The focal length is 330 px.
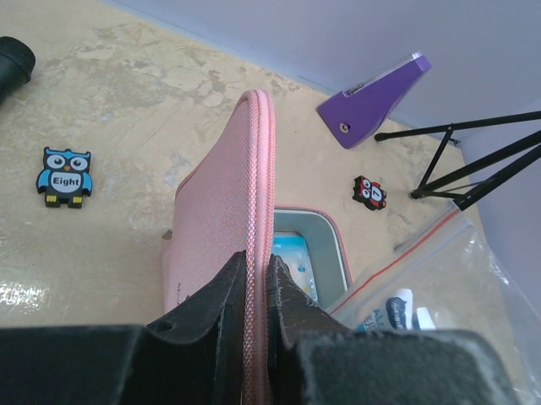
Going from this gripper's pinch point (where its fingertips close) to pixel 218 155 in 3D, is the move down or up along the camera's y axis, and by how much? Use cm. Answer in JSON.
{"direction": "up", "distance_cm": 5.3}

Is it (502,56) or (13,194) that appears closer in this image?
(13,194)

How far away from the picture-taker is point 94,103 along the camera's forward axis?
444 mm

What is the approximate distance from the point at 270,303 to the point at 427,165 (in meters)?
0.802

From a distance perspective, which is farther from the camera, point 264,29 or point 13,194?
point 264,29

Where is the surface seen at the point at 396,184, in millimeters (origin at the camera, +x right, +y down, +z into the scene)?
(257, -45, 705)

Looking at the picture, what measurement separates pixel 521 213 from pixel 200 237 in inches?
33.31

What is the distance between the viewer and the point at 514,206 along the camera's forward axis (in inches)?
30.89

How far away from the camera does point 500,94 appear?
776mm

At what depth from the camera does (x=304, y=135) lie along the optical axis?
0.623 meters

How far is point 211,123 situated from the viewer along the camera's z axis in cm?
52.8

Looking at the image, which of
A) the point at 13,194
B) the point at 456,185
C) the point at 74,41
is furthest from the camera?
the point at 456,185

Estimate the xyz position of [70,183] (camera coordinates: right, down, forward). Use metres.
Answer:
(-0.236, -0.025, 0.375)

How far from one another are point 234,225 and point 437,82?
0.752 metres

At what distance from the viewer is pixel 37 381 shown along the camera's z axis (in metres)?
0.030

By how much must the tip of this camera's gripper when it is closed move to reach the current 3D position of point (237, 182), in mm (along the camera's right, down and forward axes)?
(-10, -35, 9)

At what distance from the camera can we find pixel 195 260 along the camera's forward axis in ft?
0.651

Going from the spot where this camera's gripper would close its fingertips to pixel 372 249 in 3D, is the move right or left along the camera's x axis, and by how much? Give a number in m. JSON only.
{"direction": "right", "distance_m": 0.184}

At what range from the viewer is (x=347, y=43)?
0.635 meters

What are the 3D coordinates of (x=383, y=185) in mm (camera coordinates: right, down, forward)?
(223, -41, 683)

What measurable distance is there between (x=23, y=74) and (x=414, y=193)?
0.686 meters

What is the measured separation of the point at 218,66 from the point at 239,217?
50.8 centimetres

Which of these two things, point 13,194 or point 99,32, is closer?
point 13,194

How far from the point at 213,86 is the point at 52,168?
0.939 ft

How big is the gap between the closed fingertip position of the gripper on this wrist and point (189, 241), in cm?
8.3

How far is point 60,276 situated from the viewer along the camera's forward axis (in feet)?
1.163

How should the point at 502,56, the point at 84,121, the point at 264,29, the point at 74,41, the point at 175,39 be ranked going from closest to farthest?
1. the point at 84,121
2. the point at 74,41
3. the point at 175,39
4. the point at 264,29
5. the point at 502,56
